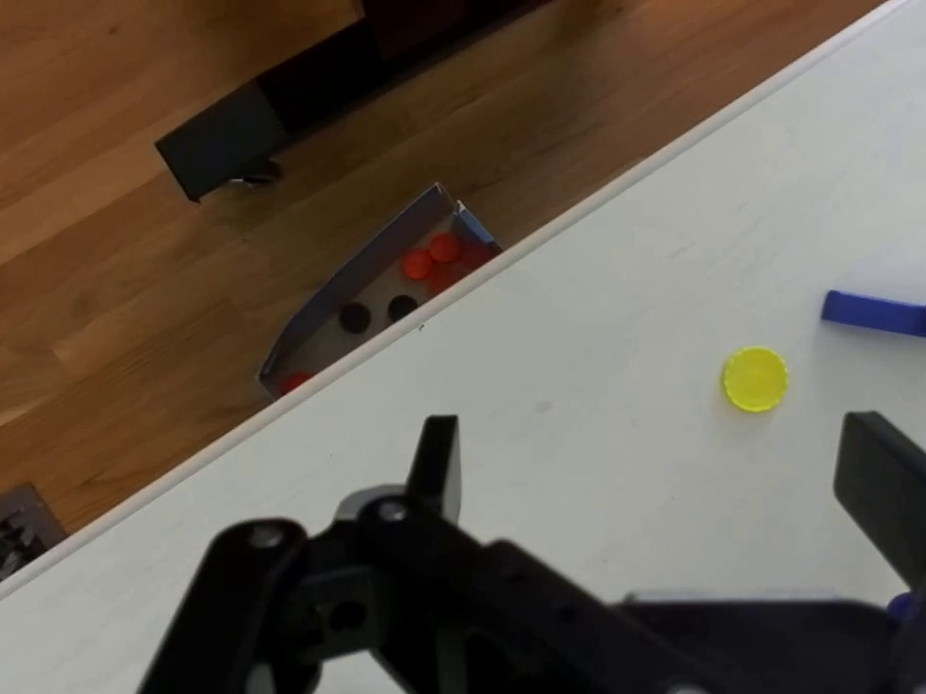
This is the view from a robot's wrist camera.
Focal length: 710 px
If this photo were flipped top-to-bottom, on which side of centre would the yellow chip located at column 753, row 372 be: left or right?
Right.
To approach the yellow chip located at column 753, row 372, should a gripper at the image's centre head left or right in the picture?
Right.
